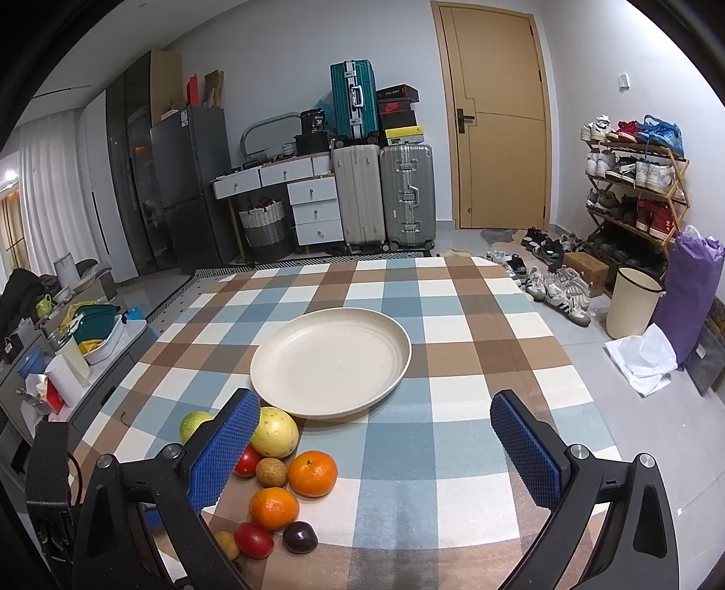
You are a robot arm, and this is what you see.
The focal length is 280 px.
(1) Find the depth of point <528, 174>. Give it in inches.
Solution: Estimated at 80.6 in.
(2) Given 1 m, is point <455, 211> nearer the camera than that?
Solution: no
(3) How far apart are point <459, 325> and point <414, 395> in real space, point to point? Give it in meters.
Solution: Somewhere around 0.150 m.
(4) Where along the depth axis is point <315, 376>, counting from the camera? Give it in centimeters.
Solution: Around 32.8 cm.
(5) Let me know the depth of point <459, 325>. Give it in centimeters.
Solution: Somewhere near 39.1 cm.
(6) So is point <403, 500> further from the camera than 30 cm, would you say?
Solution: no
